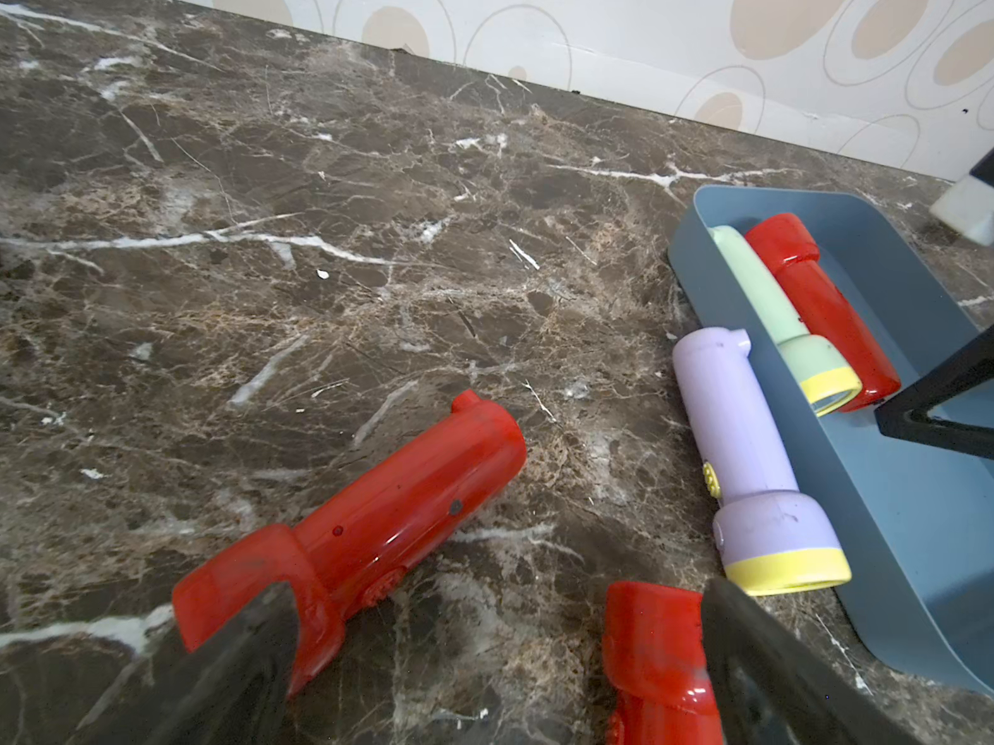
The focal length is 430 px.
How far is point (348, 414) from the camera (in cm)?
19.3
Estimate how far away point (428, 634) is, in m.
0.161
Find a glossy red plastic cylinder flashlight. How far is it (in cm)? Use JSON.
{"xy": [779, 237], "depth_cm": 27.8}
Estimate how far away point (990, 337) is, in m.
0.192
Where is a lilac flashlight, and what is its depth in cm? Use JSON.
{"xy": [775, 538], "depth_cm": 17.3}
